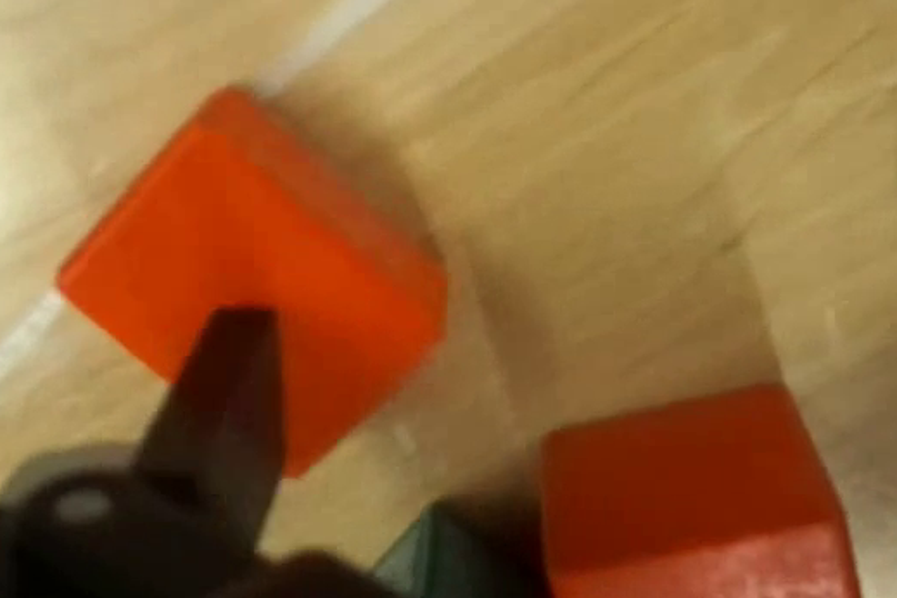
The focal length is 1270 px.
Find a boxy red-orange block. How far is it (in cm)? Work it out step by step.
Position in the image: (239, 229)
Edges: (136, 179), (388, 395)
Size in the image = √((388 − 136)² + (395 − 179)²) = 332 px
True size ≈ 3.9 cm
Distance = focal length × true size ÷ size in the image = 1270 × 3.9 ÷ 332 = 14.9 cm
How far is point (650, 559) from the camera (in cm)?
14.3
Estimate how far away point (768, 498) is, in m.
0.145
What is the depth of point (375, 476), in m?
0.176
